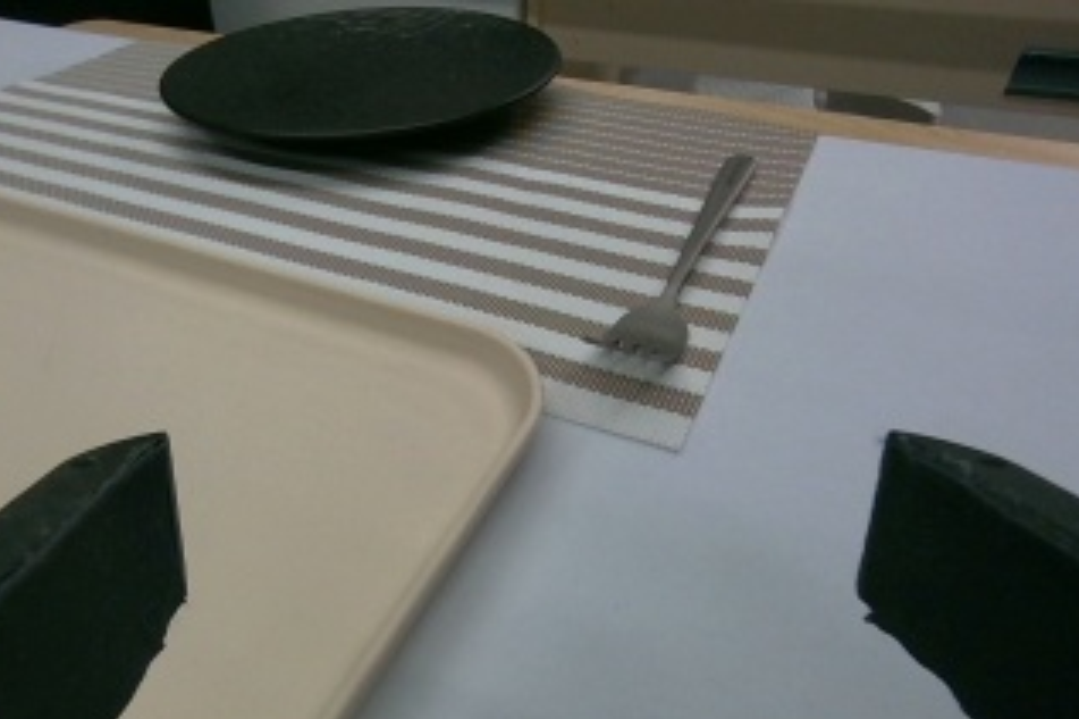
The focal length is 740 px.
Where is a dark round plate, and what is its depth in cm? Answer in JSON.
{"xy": [369, 73], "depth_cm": 41.3}
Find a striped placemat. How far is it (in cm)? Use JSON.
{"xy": [519, 233], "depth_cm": 28.9}
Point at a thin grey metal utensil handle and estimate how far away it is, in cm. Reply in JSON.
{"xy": [730, 178], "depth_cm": 31.1}
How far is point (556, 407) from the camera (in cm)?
21.2
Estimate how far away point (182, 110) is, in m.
0.347
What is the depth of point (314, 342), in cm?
23.6
